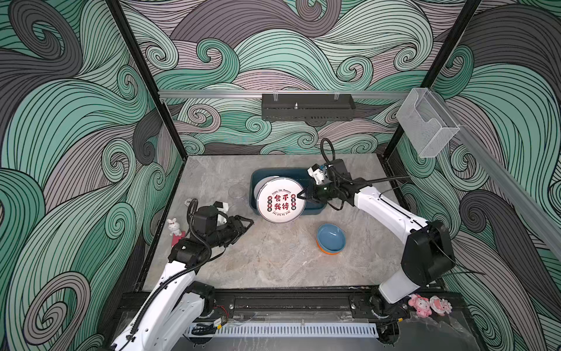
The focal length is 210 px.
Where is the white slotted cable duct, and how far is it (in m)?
(337, 330), 0.709 m
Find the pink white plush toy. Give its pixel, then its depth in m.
(441, 306), 0.722 m
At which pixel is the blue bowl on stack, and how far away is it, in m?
(330, 237), 0.860 m
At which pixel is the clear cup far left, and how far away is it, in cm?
(236, 192), 106.0 cm
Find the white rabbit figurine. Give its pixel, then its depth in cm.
(173, 227), 86.3 cm
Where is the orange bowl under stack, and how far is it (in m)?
(331, 254), 0.840 m
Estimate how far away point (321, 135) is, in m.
1.20
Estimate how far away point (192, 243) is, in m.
0.56
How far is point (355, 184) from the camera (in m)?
0.63
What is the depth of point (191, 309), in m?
0.59
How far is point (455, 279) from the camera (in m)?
0.81
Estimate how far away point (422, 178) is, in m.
1.00
